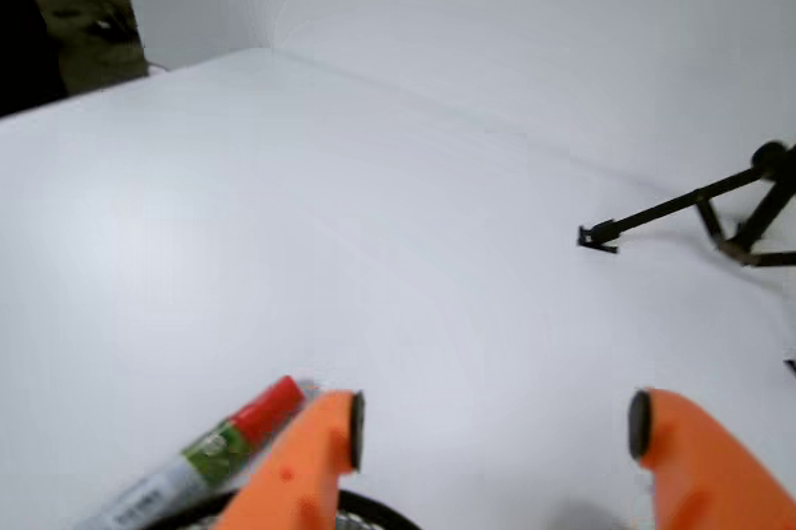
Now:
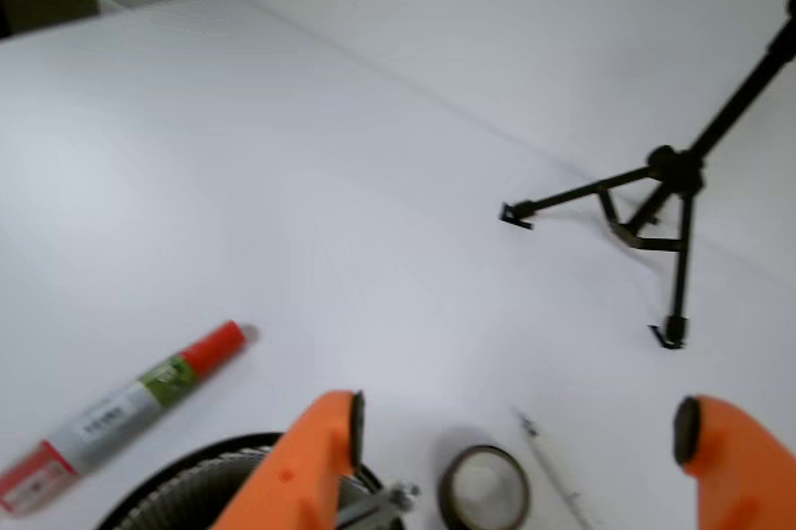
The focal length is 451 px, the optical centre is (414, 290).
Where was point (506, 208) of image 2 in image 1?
[583, 232]
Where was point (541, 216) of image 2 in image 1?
[626, 237]
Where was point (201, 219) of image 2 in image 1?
[252, 264]
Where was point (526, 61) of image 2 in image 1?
[590, 76]
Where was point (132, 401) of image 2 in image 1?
[173, 480]
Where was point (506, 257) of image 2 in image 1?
[594, 287]
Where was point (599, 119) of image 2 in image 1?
[681, 128]
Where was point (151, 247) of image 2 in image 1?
[198, 297]
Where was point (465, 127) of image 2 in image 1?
[525, 152]
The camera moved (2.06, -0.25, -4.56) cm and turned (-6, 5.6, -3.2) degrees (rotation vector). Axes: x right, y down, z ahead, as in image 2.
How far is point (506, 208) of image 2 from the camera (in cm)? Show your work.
In image 1: (583, 232)
Lens distortion: small
Without the rotation = (583, 232) rotated by (6, -5.6, 3.2) degrees = (541, 194)
Shift in x = 541 − 506 = 35 px
Pixels from centre = 541 − 414 = 127 px
Depth = (focal length × move right − pixels from centre × move ahead) ÷ shift = (451 × 2.06 − 127 × (-4.56)) ÷ 35 = (929.06 − (-579.12)) ÷ 35 = 1508.18 ÷ 35 = 43.1 cm
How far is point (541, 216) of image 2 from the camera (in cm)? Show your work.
In image 1: (626, 237)
Lens distortion: small
Without the rotation = (626, 237) rotated by (6, -5.6, 3.2) degrees = (581, 202)
Shift in x = 581 − 541 = 40 px
Pixels from centre = 581 − 414 = 167 px
Depth = (focal length × move right − pixels from centre × move ahead) ÷ shift = (451 × 2.06 − 167 × (-4.56)) ÷ 40 = (929.06 − (-761.52)) ÷ 40 = 1690.58 ÷ 40 = 42.3 cm
